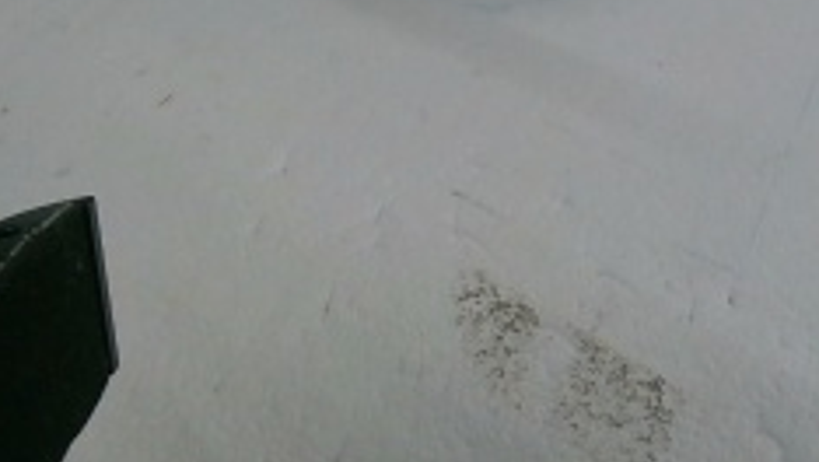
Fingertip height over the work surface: 5.1 centimetres.
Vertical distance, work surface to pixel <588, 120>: 0.0 centimetres.
